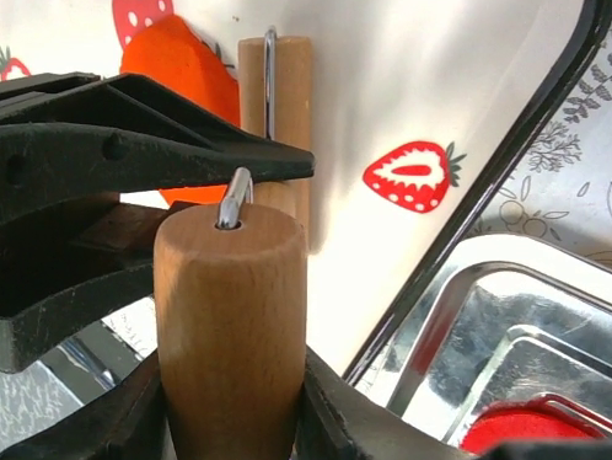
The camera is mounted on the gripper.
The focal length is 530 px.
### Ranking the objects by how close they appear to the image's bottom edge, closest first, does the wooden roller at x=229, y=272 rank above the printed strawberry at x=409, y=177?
Yes.

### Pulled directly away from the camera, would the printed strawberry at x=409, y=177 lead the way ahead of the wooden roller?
Yes.

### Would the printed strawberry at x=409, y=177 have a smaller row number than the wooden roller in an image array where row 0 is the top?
Yes.

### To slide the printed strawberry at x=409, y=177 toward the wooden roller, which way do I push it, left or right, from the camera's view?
Left.

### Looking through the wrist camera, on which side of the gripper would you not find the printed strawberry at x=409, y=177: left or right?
Left.

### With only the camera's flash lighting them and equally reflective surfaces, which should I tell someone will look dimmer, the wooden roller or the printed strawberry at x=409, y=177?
The printed strawberry.

